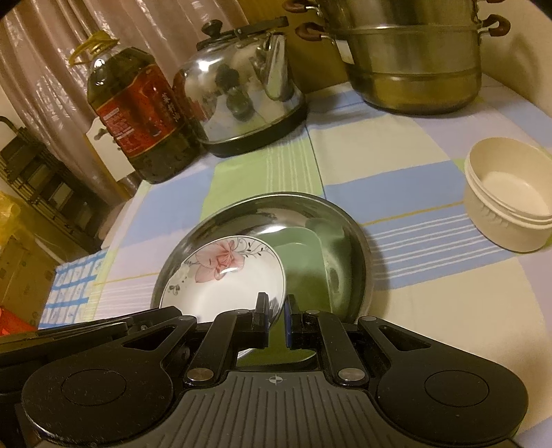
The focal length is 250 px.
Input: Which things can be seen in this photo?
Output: A bottle, a kettle, a large metal pot, a pale bowl, a metal dish, a white flowered item, a green item and a black gripper are in view.
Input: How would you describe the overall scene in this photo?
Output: A black gripper reaches over a pale striped surface towards a round metal dish holding a white item with a pink flower and a green item. Behind it stand a bottle of dark reddish liquid, a shiny kettle and a large metal pot. A plain pale bowl sits off to the right.
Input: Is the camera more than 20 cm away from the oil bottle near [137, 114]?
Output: yep
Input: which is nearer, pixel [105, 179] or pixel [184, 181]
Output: pixel [184, 181]
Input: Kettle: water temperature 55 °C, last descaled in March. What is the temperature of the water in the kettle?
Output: 55 °C
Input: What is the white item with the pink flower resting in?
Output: The round metal dish
